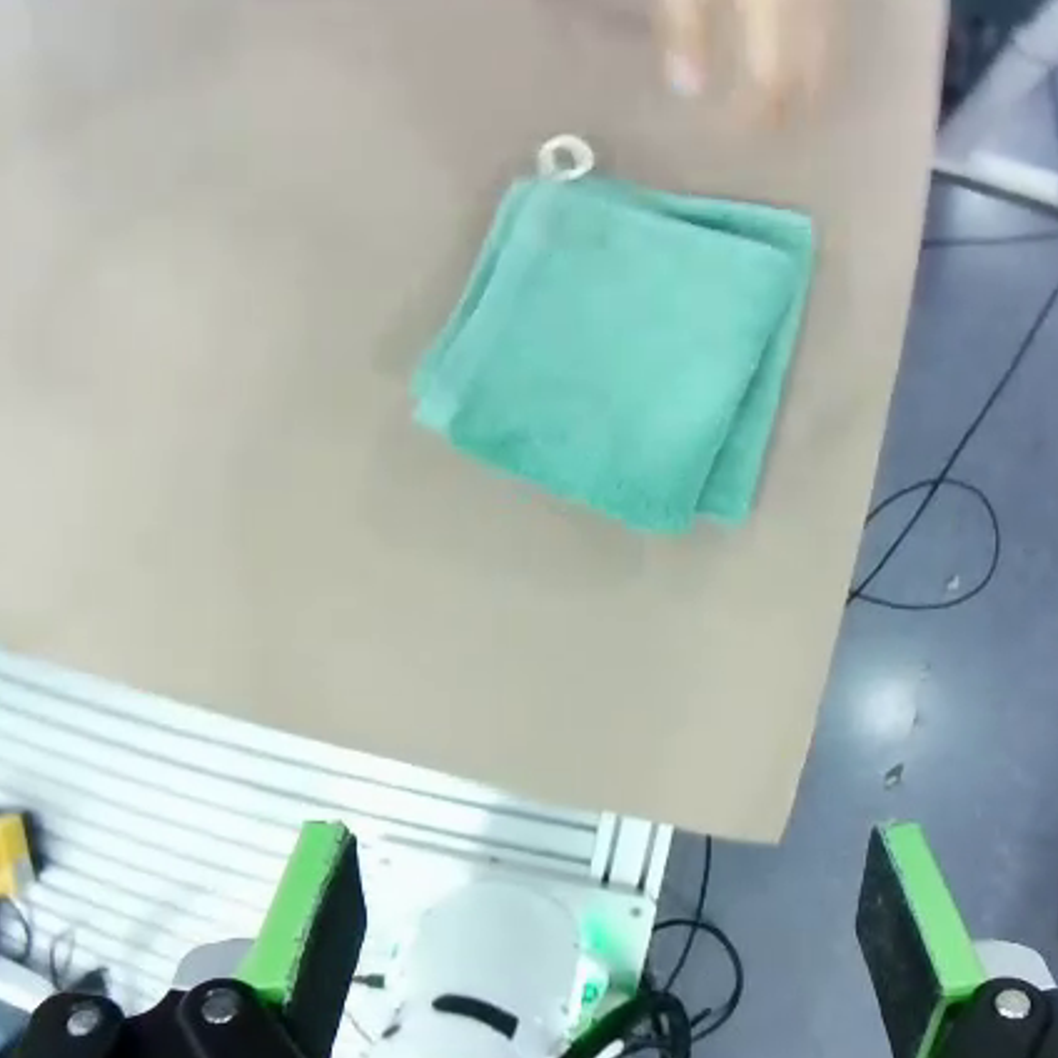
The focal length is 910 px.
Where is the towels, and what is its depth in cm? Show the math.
Location: (625, 345)
Edges: (462, 294), (783, 391)
Size in the image = √((783 - 462)² + (391 - 294)²) = 335 px
Real size ≈ 19.2 cm
Depth = focal length · real size / size in the image = 910 · 19.2 / 335 = 52.2 cm
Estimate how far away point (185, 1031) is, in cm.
8.3
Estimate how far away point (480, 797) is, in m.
0.720
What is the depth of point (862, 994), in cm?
152.4
